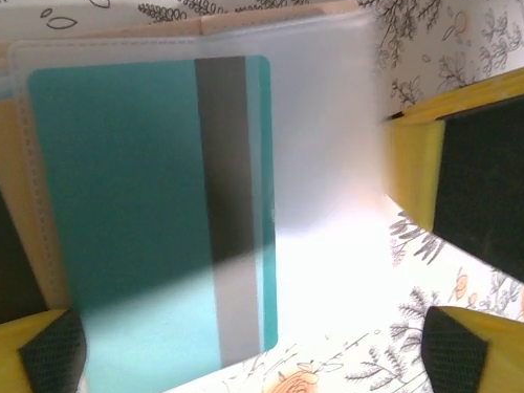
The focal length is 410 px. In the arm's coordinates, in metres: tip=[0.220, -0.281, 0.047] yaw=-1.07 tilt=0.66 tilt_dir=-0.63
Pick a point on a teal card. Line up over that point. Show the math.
Teal card: at (135, 231)
Going straight down, the gripper lands at: (200, 288)
Error right in the picture ≈ -0.018 m
Error up in the picture ≈ 0.021 m
Picture right, in the arm's axes = (cos(yaw), sin(yaw)) = (cos(-1.07), sin(-1.07)) = (0.480, -0.877)
Picture up, in the arm's axes = (-sin(yaw), cos(yaw)) = (0.877, 0.480)
Move = error right * picture right + error up * picture up = -0.018 * (0.480, -0.877) + 0.021 * (0.877, 0.480) = (0.010, 0.026) m
Target = tip + move = (0.220, -0.281) + (0.010, 0.026) = (0.230, -0.255) m
Distance to move = sqrt(0.010^2 + 0.026^2) = 0.028 m
Lined up before the move (within 0.02 m)? 0.028 >= 0.02, so no
